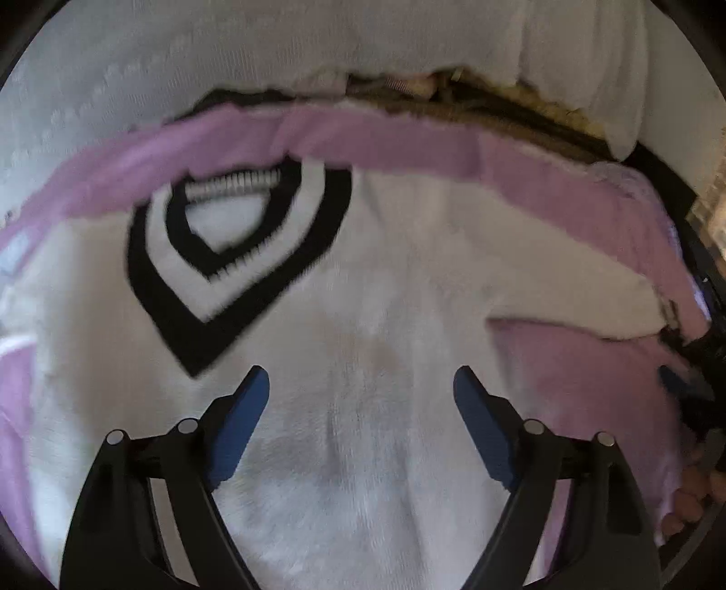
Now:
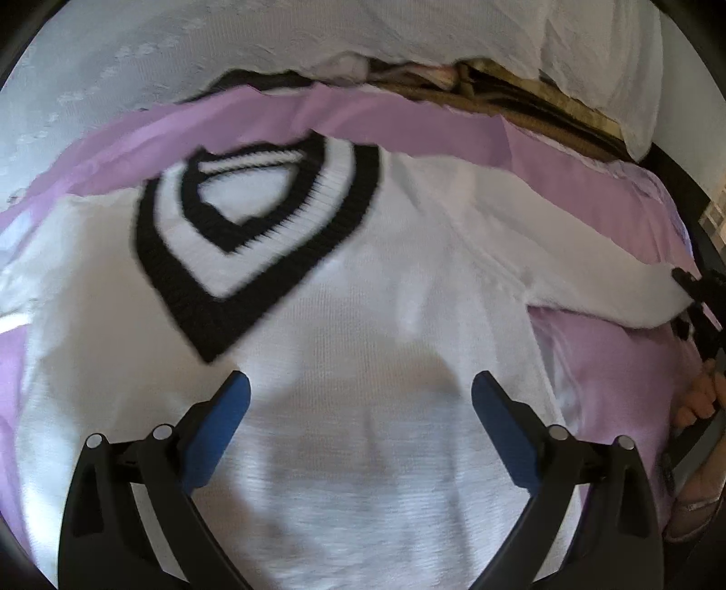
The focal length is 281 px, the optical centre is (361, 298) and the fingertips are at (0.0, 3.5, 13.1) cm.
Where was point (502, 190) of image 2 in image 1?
[471, 204]
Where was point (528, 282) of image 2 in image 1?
[490, 296]
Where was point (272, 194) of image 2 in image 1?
[250, 220]
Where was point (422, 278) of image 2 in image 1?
[385, 296]
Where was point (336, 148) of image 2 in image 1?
[309, 172]
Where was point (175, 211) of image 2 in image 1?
[162, 237]
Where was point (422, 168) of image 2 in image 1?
[392, 187]
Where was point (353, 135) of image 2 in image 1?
[330, 153]
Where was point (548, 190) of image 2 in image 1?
[522, 199]
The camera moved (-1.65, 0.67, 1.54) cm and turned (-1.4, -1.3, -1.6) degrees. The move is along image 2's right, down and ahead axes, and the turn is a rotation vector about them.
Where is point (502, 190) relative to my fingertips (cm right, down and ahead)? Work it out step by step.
Match in image 1: (471, 204)
Lens distortion: too large to triangulate
Depth by eye ≈ 21.6 cm
Right of the camera ≈ 12.7 cm
Down from the camera ≈ -9.7 cm
Offset = (right, down, depth) - fingertips = (12.7, -9.7, 21.6) - (0.0, 3.5, 13.1) = (12.7, -13.2, 8.5) cm
Is that point where the fingertips would close? no
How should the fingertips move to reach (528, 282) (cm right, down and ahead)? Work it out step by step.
Match in image 1: (490, 296)
Lens distortion: too large to triangulate
Depth by eye ≈ 16.1 cm
Right of the camera ≈ 11.0 cm
Down from the camera ≈ -1.0 cm
Offset = (right, down, depth) - fingertips = (11.0, -1.0, 16.1) - (0.0, 3.5, 13.1) = (11.0, -4.5, 3.0) cm
Is that point where the fingertips would close? no
